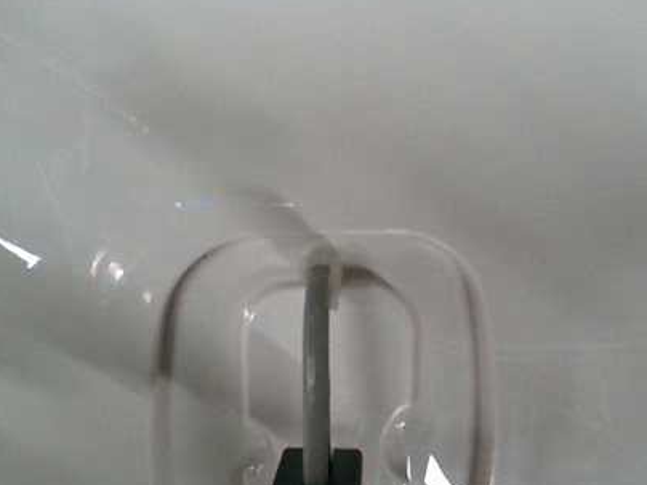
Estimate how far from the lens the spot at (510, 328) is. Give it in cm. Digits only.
19.5

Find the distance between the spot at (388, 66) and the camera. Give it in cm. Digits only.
18.0

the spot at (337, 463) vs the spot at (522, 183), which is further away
spot at (522, 183)

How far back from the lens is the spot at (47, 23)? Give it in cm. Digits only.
17.4

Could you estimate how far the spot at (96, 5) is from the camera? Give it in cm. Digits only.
17.3

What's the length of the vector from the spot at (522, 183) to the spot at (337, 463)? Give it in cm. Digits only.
10.1

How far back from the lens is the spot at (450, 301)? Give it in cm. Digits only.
19.5

